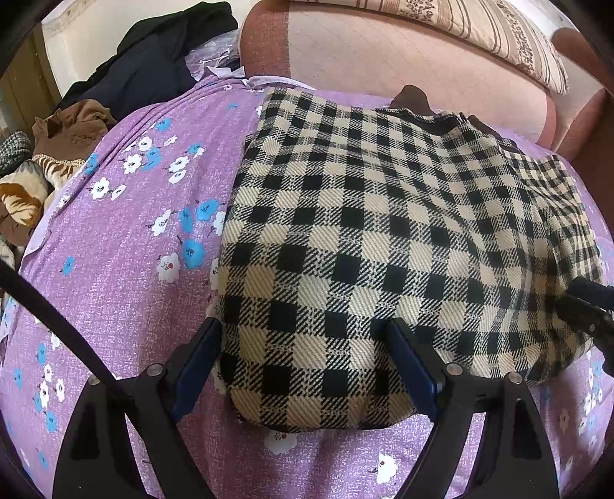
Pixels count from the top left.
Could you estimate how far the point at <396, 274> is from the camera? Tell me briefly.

Looks like 0.109 meters.

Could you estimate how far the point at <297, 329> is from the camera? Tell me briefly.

Looks like 0.101 meters.

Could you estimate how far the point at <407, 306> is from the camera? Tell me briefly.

Looks like 0.107 meters.

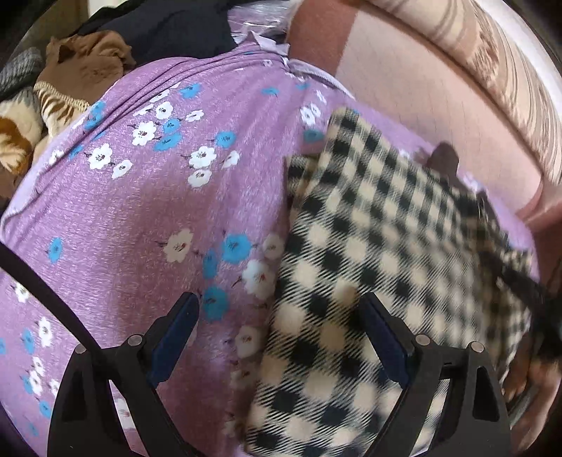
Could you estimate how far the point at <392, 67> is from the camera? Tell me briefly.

Looks like 0.236 meters.

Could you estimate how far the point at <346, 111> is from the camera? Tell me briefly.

Looks like 0.149 meters.

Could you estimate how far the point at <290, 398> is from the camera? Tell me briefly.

Looks like 0.090 meters.

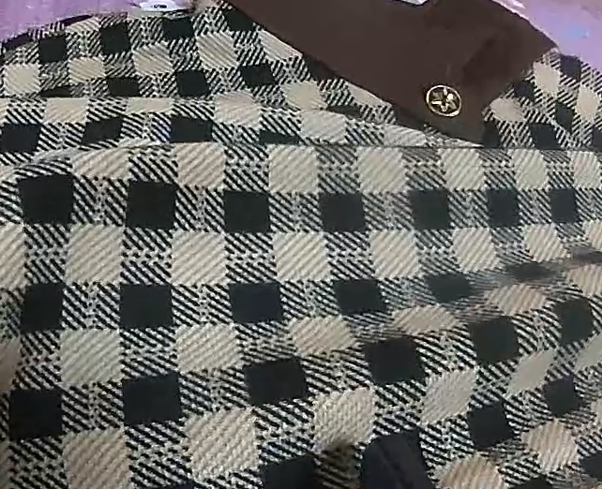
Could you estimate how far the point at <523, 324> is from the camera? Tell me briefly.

Looks like 0.161 meters.

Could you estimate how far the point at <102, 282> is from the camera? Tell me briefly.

Looks like 0.135 meters.

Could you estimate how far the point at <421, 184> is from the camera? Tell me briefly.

Looks like 0.183 meters.

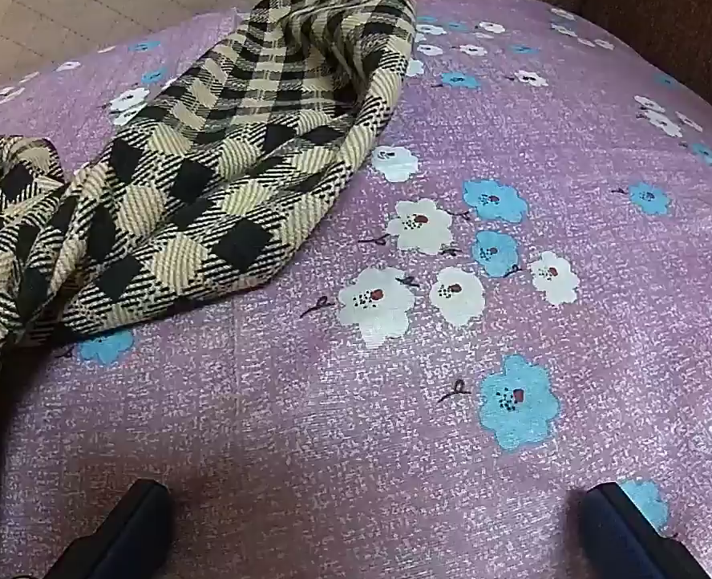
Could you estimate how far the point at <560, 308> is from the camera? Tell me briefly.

Looks like 0.126 meters.

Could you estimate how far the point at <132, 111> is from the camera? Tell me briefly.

Looks like 0.209 meters.

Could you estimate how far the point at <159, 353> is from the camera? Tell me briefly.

Looks like 0.120 meters.

